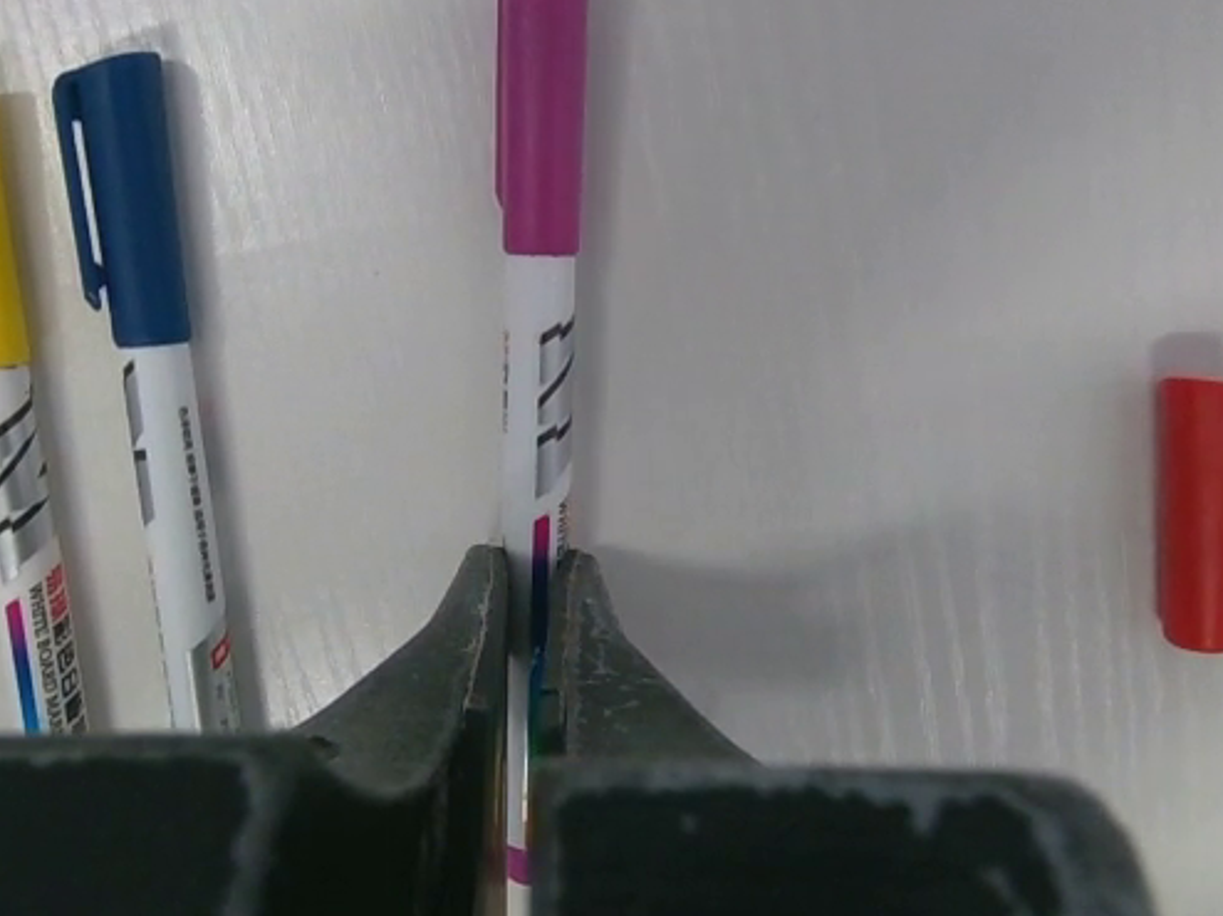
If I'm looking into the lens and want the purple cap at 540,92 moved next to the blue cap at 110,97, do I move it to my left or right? right
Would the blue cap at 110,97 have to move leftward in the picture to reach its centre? no
